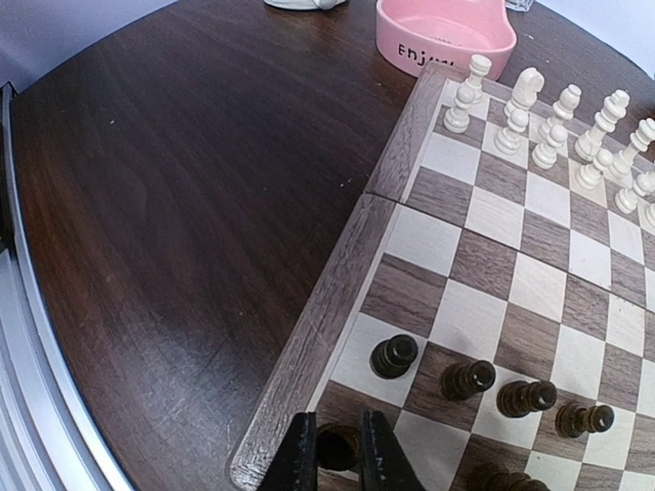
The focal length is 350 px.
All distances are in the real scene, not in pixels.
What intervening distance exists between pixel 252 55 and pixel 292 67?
0.142 feet

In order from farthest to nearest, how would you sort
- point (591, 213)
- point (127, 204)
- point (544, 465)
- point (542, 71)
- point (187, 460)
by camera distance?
1. point (542, 71)
2. point (127, 204)
3. point (591, 213)
4. point (187, 460)
5. point (544, 465)

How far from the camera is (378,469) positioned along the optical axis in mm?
62

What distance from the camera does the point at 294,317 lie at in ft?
0.536

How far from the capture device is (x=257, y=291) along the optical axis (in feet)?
0.556

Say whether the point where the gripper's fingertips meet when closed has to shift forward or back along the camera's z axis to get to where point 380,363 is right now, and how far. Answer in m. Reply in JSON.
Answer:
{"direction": "forward", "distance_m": 0.028}

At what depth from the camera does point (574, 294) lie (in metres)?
0.142

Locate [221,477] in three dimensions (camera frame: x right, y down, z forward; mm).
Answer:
(-50, 105, 125)

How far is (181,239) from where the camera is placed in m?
0.182

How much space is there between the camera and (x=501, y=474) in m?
0.096

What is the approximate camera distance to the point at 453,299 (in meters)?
0.142

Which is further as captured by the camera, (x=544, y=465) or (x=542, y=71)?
(x=542, y=71)

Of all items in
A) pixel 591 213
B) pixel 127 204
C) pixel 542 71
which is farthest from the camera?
pixel 542 71

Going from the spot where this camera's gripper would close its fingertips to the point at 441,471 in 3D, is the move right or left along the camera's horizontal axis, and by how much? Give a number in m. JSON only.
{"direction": "right", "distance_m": 0.040}

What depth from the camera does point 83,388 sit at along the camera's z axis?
0.457 ft

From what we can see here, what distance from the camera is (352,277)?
0.146 meters

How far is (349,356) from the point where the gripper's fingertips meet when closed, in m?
0.040

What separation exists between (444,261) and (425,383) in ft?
0.179

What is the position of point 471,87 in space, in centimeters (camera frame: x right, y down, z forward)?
(9.0, -10.0, 19.7)

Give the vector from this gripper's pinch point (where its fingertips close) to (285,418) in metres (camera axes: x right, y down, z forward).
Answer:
(-0.020, 0.012, 0.026)

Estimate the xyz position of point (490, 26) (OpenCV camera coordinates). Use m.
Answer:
(0.152, -0.209, 0.266)

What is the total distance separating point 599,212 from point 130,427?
282mm

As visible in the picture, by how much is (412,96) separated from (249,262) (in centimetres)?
14.3

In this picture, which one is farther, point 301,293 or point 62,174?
point 62,174

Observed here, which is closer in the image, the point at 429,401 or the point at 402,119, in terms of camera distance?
the point at 429,401

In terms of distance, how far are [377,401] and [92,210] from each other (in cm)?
20.6

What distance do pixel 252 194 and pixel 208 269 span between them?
0.051 metres
